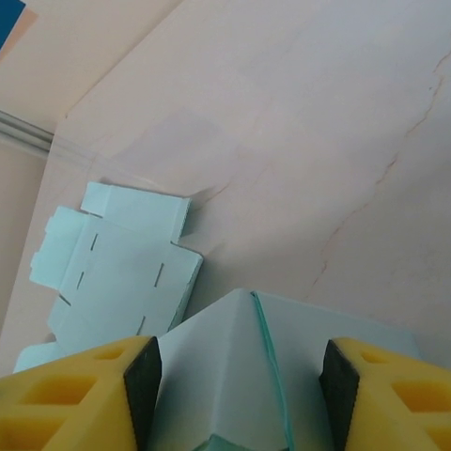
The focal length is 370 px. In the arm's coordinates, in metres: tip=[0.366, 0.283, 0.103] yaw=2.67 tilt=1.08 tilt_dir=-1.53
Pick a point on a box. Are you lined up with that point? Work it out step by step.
Box: at (250, 357)
Going straight down, the gripper lands at: (243, 357)
Error right in the image: about 0.006 m
Error up in the image: about 0.000 m
Image right, in the arm's axes = (cos(yaw), sin(yaw)) = (cos(2.67), sin(2.67)) = (-0.891, 0.454)
Image up, in the arm's axes = (-sin(yaw), cos(yaw)) = (-0.454, -0.891)
Move = error right * image right + error up * image up = 0.006 * (-0.891, 0.454) + 0.000 * (-0.454, -0.891) = (-0.005, 0.003) m
New position = tip + move = (0.366, 0.283) + (-0.005, 0.003) = (0.361, 0.286) m
Length of the move = sqrt((-0.005)^2 + 0.003^2) = 0.006 m
Lined up (within 0.02 m)? 0.006 < 0.02, so yes
